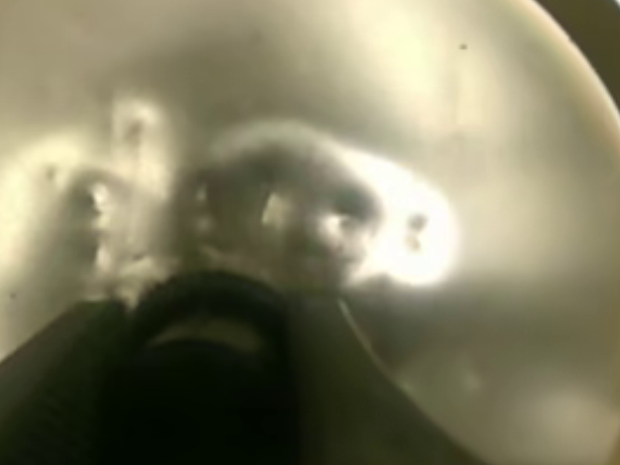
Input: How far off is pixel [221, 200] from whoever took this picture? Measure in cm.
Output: 15
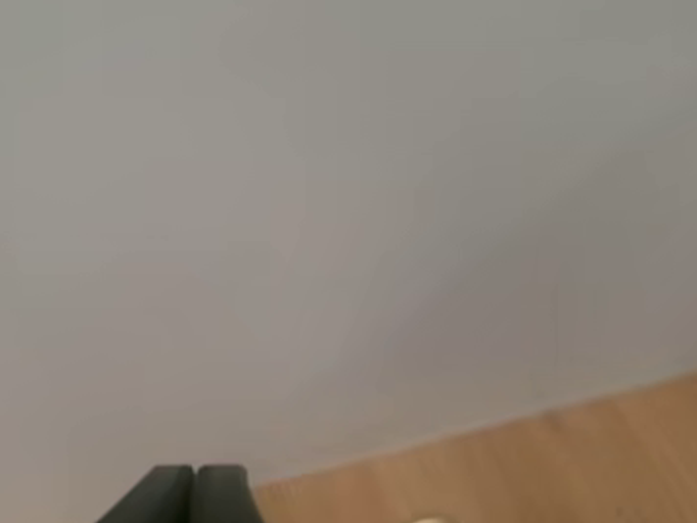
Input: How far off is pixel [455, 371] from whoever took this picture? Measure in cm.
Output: 52
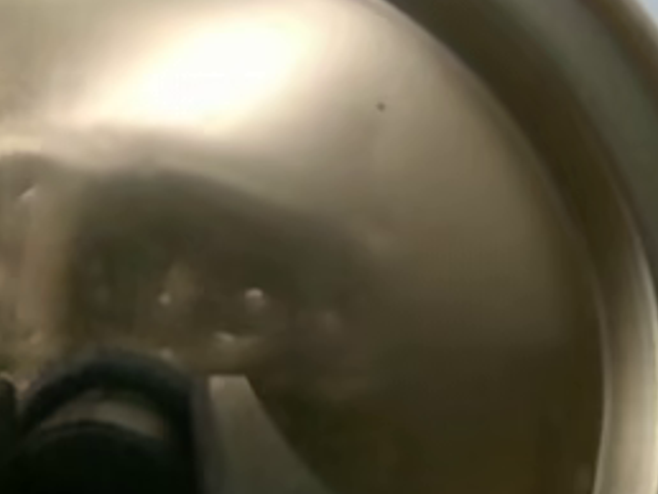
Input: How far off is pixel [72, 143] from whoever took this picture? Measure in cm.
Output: 15
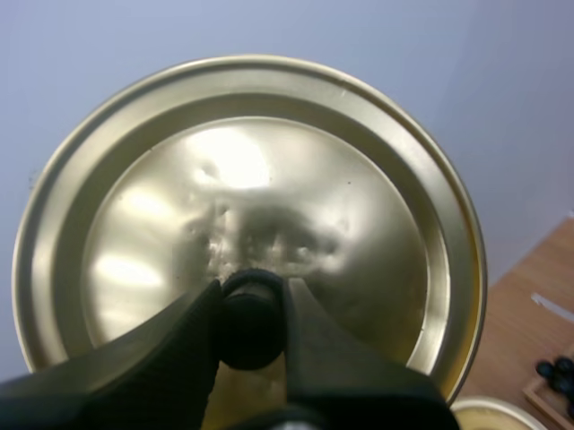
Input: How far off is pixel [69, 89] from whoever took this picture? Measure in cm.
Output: 28
